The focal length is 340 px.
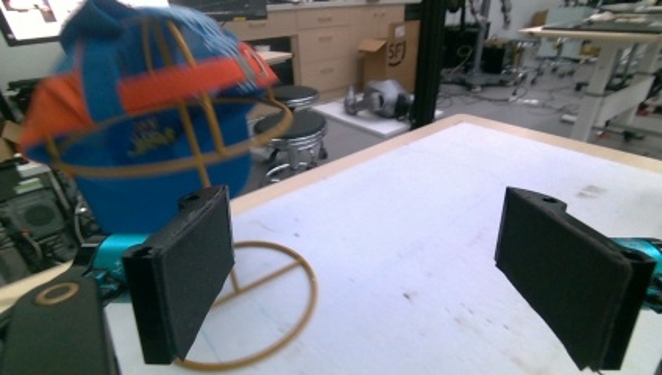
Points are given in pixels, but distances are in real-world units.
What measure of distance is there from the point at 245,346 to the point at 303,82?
288.7 centimetres

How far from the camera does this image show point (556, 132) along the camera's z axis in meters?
2.365

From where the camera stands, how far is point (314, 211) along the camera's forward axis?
0.467 metres

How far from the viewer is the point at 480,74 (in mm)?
3595

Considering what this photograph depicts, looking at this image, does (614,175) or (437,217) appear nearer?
(437,217)

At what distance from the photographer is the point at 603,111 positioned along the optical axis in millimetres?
1804

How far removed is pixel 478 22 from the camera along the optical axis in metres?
3.397

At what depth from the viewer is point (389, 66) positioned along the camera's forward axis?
301.5 cm

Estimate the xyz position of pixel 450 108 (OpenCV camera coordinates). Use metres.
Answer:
(1.022, -0.677, 2.907)

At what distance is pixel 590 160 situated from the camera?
577mm

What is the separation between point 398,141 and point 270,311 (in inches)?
19.68

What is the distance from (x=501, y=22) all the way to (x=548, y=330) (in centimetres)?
404.3

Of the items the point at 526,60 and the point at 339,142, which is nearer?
the point at 339,142

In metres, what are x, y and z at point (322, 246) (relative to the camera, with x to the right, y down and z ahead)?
(-0.011, 0.070, 0.403)

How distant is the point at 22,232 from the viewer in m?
1.170

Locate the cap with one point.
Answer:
(147, 117)

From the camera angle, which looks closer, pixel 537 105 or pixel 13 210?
pixel 13 210

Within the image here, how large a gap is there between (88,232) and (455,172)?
5.039 feet
